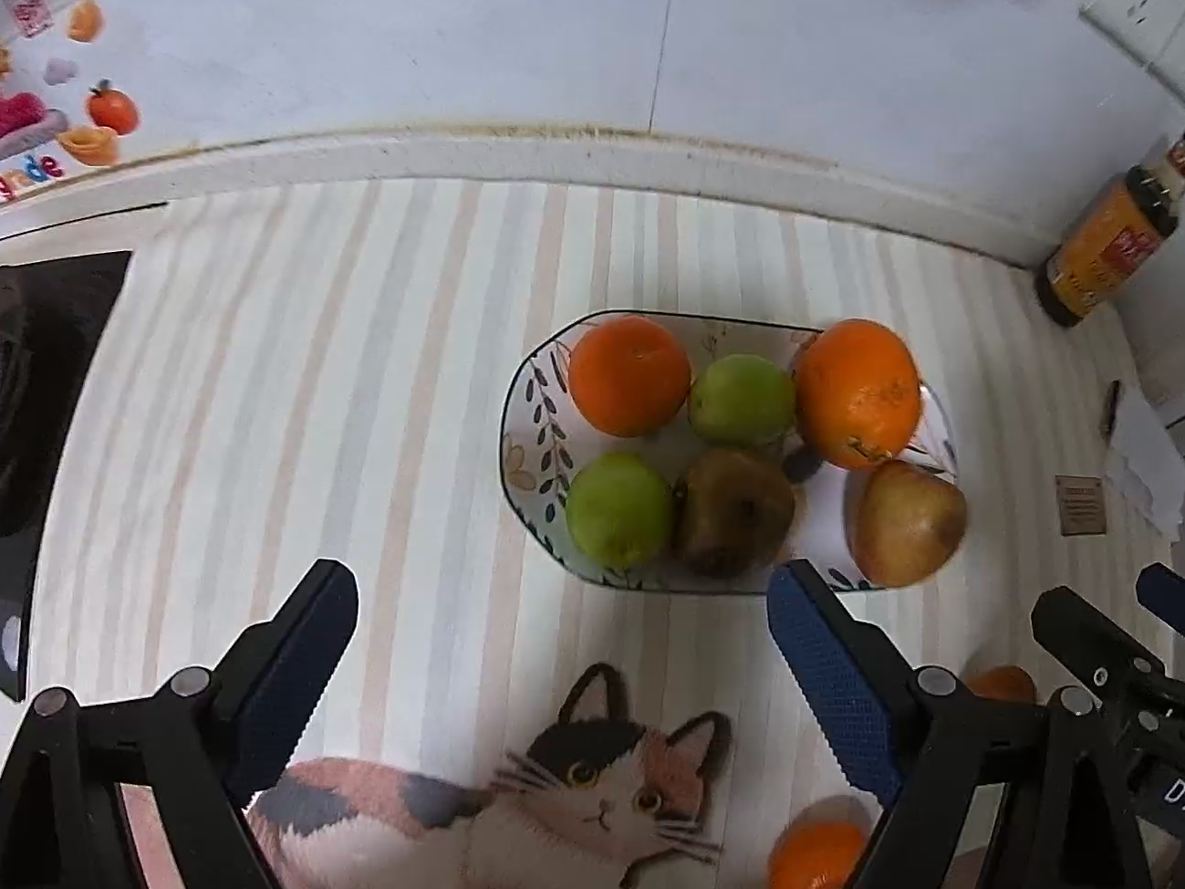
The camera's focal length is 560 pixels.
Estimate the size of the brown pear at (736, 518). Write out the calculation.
Real span ≈ 5.9 cm
Edge pixels: (728, 576), (747, 450)
Span in the image = sqrt((747 - 728)^2 + (576 - 450)^2) = 127 px
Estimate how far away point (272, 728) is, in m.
0.071
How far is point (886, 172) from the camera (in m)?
0.351
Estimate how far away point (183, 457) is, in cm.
31.4
